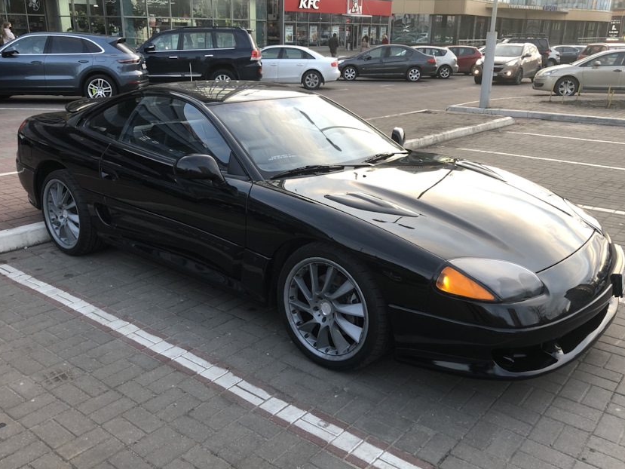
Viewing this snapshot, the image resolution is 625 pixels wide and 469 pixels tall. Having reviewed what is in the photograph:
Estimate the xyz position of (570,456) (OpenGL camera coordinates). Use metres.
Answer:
(1.24, -1.07, -2.88)

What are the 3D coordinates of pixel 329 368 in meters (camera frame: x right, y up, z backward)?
(0.10, -0.80, -3.57)

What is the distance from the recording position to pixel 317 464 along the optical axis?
2.80 metres

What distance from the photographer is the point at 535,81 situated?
19.3m

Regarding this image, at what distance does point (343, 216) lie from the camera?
11.3 feet

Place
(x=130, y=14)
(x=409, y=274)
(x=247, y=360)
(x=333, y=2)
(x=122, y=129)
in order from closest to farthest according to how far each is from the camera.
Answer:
(x=409, y=274), (x=247, y=360), (x=122, y=129), (x=130, y=14), (x=333, y=2)

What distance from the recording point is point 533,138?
38.8 feet

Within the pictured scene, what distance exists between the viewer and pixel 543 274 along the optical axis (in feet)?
10.5

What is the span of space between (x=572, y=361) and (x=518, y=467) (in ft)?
2.31

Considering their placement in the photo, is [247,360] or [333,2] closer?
[247,360]

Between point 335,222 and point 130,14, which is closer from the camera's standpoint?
point 335,222

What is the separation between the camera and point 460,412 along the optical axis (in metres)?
3.23

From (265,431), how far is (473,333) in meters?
1.16

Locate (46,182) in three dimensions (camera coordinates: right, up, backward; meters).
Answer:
(-2.34, 0.46, -5.29)

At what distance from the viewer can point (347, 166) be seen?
4254mm

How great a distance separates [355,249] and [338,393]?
2.69 feet

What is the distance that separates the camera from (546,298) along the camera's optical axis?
3076 millimetres

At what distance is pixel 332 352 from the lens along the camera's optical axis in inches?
140

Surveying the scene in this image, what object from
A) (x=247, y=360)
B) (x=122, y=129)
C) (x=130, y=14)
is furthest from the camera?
(x=130, y=14)

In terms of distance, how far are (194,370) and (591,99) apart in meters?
17.7

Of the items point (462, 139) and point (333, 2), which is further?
point (333, 2)

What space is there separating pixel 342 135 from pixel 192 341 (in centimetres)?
194

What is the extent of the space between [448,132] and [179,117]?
25.7 feet
